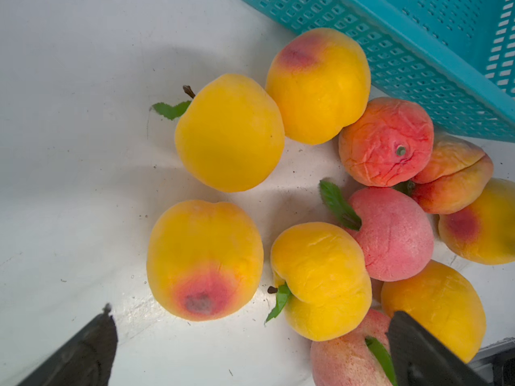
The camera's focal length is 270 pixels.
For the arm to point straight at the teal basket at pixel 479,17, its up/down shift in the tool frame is 9.2 centimeters up.
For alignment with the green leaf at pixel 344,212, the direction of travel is right.
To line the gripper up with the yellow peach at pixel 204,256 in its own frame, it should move 2.1 centimeters to the left and 2.3 centimeters down.
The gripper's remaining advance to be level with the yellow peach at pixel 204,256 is 5.4 centimeters.
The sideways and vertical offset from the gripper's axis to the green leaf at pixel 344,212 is 8.9 centimeters to the right and 5.2 centimeters down.
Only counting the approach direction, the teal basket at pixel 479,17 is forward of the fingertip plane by 28.8 centimeters.
